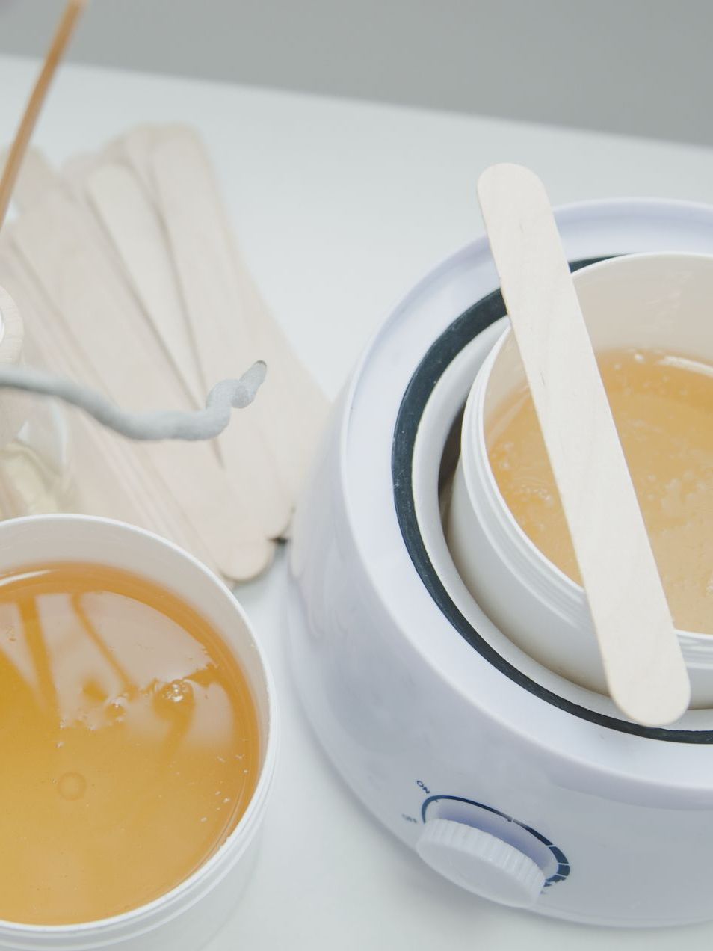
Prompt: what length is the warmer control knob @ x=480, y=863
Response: 3.4 cm

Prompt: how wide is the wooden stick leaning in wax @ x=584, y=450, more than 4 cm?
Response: No

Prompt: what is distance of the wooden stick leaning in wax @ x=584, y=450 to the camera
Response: 41.8 cm

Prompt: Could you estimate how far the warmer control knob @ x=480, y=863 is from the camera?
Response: 45.3 cm

